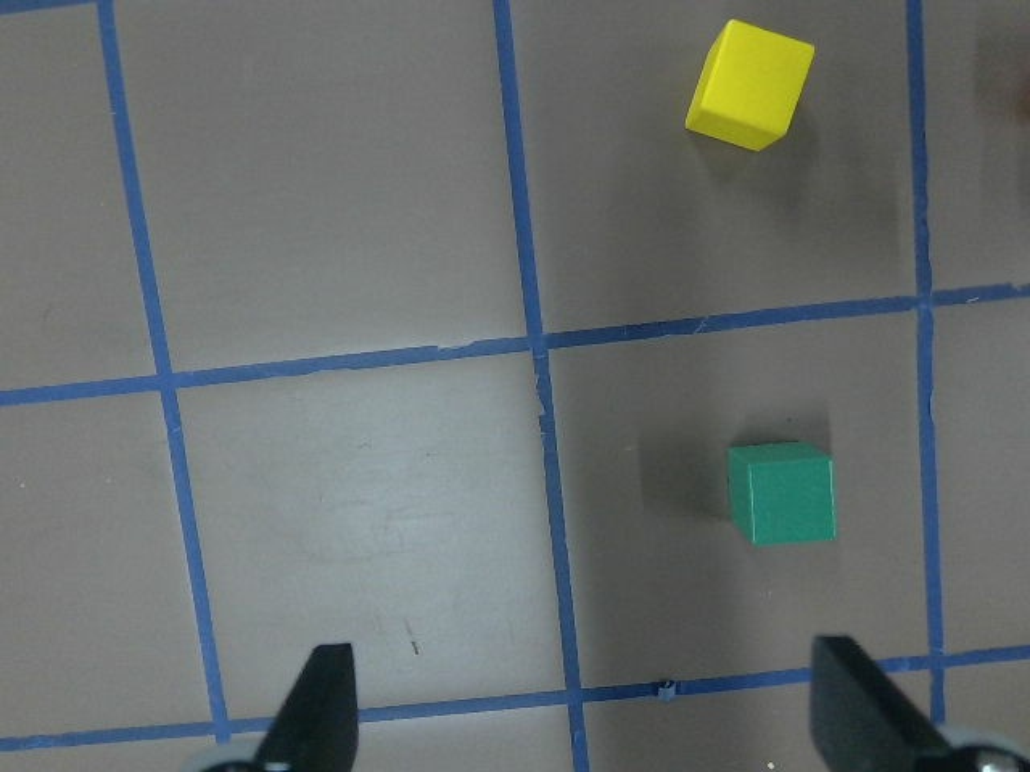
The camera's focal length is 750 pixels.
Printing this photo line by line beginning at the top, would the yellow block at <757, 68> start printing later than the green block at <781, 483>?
no
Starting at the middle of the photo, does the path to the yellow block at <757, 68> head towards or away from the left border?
away from
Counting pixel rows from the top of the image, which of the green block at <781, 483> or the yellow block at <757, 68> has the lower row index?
the yellow block
